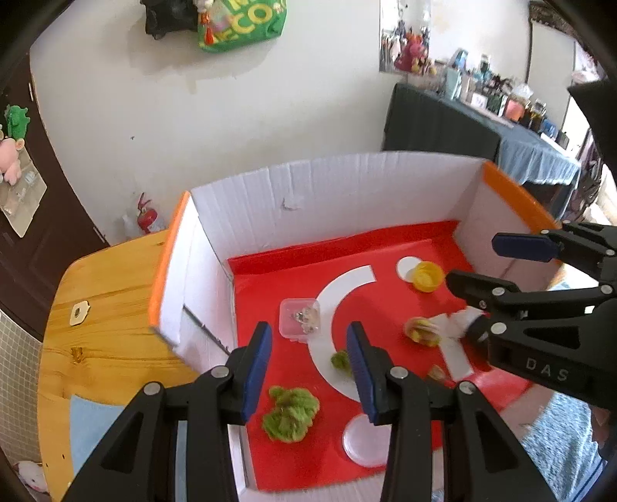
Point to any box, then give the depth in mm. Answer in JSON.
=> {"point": [347, 192], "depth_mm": 209}
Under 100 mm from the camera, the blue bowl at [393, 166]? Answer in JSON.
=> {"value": null}
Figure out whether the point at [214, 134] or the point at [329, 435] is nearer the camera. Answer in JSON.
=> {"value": "point at [329, 435]"}
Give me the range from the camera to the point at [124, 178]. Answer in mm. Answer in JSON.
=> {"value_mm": 839}
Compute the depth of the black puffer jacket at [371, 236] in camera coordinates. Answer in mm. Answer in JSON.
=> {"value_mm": null}
